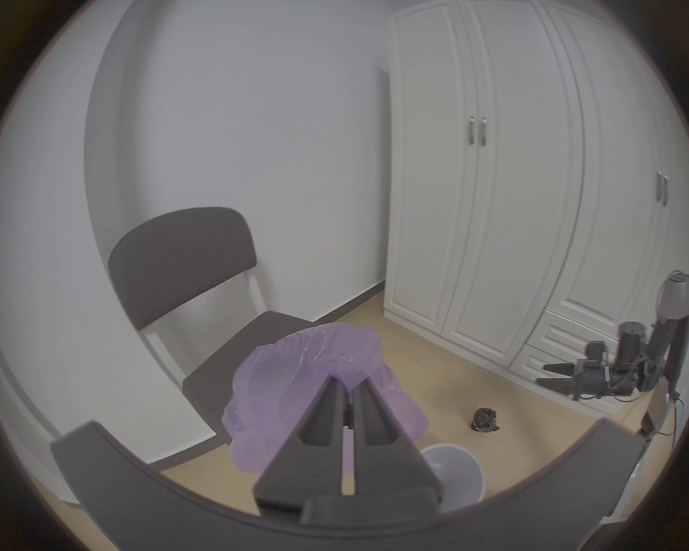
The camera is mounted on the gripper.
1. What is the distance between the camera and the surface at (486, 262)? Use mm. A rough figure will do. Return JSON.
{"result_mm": 643}
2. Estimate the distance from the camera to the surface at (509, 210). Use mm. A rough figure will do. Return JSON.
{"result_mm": 512}
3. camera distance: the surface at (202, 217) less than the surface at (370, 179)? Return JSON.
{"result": true}
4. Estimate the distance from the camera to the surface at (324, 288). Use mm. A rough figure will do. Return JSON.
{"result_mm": 1053}
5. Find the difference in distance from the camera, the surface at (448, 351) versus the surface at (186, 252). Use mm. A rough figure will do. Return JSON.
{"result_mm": 573}
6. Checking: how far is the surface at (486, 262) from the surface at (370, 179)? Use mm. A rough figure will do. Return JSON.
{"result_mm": 776}
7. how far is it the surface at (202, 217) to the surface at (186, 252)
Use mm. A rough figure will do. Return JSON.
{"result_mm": 98}
